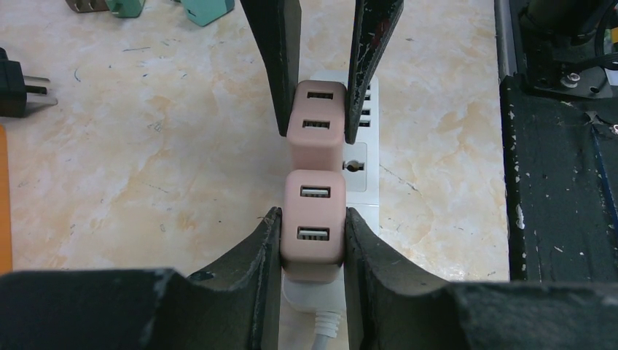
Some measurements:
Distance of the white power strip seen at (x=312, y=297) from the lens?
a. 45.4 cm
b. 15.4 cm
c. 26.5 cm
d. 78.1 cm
b
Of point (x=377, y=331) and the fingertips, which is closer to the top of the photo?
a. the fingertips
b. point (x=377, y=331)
a
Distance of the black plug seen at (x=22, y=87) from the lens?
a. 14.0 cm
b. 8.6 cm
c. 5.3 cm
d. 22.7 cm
d
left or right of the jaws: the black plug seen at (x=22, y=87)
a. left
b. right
a
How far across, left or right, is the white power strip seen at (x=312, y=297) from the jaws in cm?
left: 0.1 cm
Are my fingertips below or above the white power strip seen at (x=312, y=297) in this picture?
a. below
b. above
b
